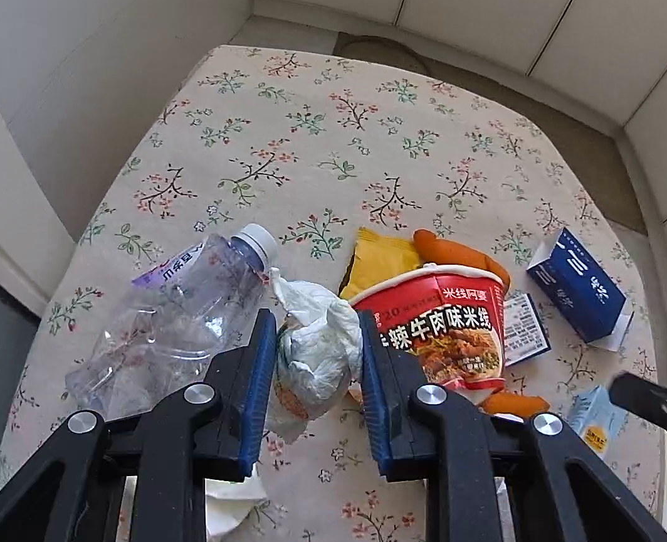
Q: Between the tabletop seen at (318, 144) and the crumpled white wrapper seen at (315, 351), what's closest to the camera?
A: The crumpled white wrapper.
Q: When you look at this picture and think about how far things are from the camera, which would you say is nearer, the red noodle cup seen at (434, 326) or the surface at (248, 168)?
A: The red noodle cup seen at (434, 326).
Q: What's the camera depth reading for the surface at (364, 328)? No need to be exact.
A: 11 centimetres.
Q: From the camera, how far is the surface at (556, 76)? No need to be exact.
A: 86 centimetres.
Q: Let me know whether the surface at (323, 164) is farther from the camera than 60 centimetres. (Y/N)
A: N.
